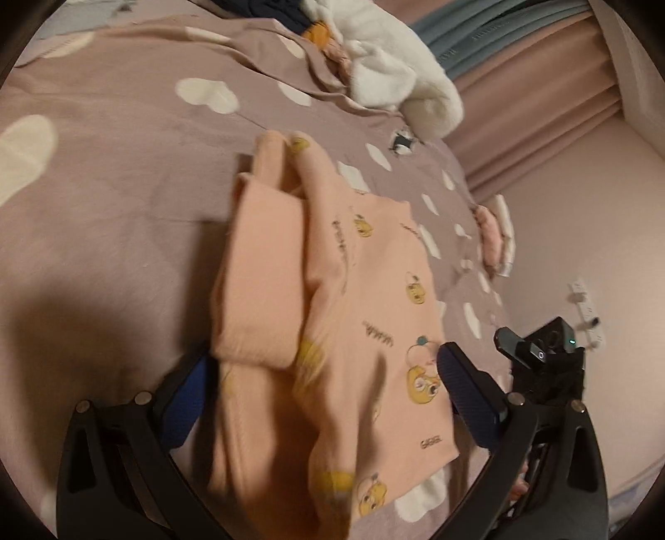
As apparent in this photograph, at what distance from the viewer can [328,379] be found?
85mm

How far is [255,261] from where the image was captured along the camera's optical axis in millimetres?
90

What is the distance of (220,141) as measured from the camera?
6.00 inches

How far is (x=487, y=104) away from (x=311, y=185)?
61.08 inches

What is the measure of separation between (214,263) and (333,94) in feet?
1.36

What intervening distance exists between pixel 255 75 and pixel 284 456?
1.226 ft

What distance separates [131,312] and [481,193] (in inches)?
76.79

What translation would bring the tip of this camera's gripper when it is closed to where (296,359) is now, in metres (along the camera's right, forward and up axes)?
(-0.013, -0.041, 0.002)

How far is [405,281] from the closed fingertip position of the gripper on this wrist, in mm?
78

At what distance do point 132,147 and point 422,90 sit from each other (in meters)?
0.61

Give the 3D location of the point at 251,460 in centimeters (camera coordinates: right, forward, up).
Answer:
(-2.9, 6.9, -6.8)

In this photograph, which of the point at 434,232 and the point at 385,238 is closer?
the point at 385,238

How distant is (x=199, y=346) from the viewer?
90 millimetres

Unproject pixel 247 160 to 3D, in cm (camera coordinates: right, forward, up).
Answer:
(-6.2, 16.6, 8.0)

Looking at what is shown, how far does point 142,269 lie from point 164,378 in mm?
46

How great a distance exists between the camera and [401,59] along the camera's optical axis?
16.01 inches

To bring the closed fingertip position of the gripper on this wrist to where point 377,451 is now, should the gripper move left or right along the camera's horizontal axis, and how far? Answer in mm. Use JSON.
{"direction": "right", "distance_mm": 22}

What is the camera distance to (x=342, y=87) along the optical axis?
0.40m

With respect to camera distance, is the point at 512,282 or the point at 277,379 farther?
the point at 512,282

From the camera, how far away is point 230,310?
3.06 inches

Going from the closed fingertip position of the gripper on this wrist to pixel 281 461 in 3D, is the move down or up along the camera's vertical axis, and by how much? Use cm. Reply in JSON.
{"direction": "down", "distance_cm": 3.8}

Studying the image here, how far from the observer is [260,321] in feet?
0.27

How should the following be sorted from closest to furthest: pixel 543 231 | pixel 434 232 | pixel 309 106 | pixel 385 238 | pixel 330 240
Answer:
pixel 330 240 < pixel 385 238 < pixel 309 106 < pixel 434 232 < pixel 543 231

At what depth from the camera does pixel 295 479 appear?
7.5cm

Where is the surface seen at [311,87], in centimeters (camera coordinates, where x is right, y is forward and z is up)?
(-3.7, 35.3, 31.7)

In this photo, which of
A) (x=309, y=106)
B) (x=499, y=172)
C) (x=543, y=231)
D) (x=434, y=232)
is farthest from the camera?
(x=499, y=172)

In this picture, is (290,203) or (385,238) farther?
(385,238)
